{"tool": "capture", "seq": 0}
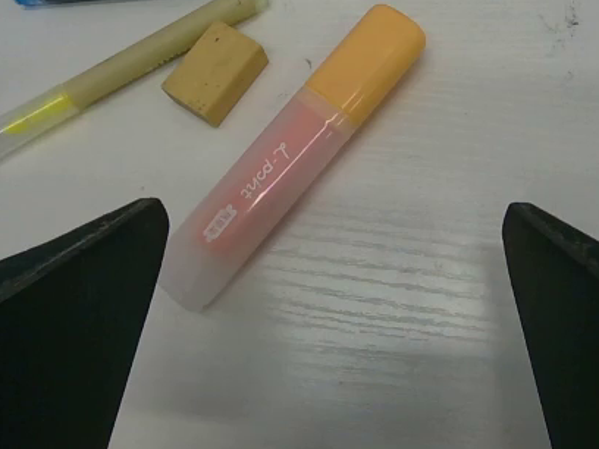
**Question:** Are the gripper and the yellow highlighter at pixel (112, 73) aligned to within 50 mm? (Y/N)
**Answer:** N

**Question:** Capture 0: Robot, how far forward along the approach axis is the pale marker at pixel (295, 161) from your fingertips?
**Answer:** approx. 30 mm

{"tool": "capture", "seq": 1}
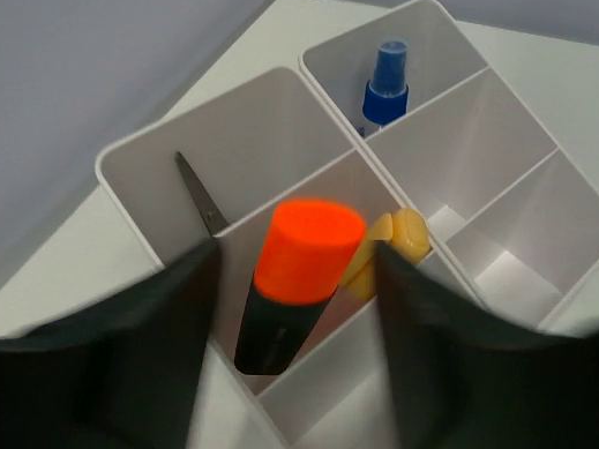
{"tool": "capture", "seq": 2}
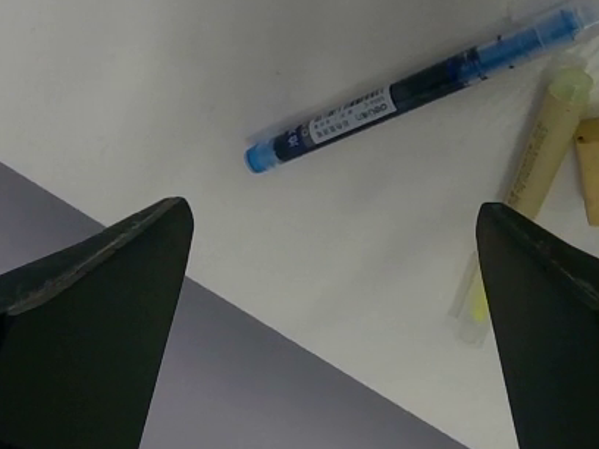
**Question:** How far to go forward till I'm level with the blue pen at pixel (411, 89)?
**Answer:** approx. 38 mm

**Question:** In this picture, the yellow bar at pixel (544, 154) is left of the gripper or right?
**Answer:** right

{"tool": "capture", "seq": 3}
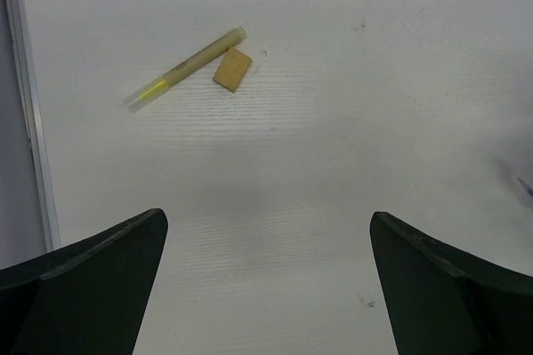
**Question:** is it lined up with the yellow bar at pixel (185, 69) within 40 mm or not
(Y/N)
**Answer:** N

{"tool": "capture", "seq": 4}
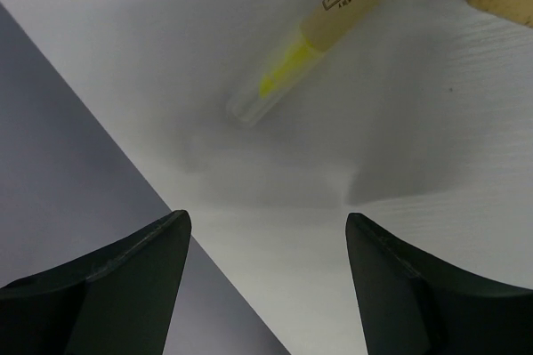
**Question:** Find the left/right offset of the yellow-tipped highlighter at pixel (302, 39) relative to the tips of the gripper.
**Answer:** 12 mm to the right

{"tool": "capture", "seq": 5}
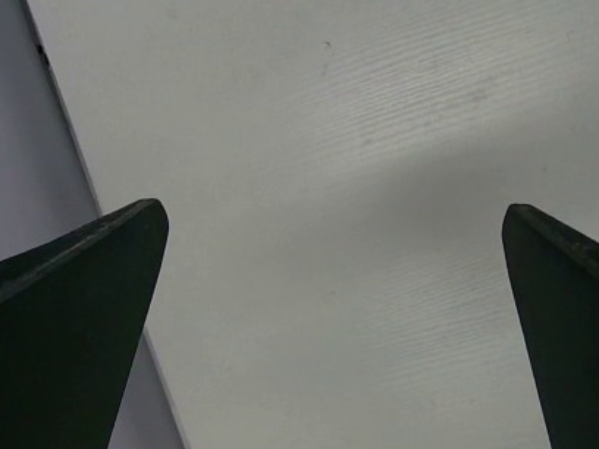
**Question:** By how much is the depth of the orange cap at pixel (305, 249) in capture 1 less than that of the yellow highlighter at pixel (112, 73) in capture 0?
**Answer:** 93 mm

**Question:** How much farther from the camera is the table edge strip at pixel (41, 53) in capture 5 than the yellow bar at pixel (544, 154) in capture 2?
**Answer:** 272 mm

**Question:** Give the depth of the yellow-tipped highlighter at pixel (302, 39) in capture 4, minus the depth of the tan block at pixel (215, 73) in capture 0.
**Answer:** -96 mm

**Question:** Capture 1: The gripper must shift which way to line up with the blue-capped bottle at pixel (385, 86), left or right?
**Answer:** right

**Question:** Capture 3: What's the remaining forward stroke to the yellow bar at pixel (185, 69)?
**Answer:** approx. 178 mm

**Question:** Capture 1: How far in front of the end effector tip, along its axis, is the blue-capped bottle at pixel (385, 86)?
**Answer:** approx. 100 mm

